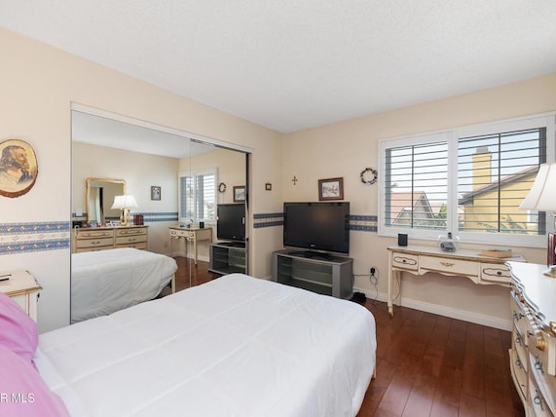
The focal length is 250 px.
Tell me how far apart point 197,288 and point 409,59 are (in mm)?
2625

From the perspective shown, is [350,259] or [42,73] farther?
[350,259]

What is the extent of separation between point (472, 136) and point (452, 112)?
0.36 metres

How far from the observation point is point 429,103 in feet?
10.1

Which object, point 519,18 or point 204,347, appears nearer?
point 204,347

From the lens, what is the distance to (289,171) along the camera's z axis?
4372mm

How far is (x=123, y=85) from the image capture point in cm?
239

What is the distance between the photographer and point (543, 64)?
2.26m

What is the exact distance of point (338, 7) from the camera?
62.7 inches

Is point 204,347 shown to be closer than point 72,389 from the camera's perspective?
No

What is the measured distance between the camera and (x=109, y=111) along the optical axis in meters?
2.29

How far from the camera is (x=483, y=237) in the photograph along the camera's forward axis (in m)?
2.78

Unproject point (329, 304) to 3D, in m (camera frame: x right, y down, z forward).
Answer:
(0.36, 0.67, 1.77)

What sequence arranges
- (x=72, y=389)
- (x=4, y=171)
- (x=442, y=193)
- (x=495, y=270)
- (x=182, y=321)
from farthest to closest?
(x=442, y=193) → (x=495, y=270) → (x=4, y=171) → (x=182, y=321) → (x=72, y=389)

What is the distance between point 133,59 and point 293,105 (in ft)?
5.75

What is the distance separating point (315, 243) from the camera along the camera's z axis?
375cm

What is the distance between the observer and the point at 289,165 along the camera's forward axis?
4372 millimetres

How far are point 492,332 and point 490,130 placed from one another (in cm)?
212

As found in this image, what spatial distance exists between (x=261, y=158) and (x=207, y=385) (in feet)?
11.0

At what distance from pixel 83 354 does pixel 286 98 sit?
285 centimetres

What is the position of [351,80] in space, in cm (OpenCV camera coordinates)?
(73, -128, 253)

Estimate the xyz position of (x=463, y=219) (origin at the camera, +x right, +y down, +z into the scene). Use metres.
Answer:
(2.12, 0.13, 2.89)

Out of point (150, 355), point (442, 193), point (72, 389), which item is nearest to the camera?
point (72, 389)
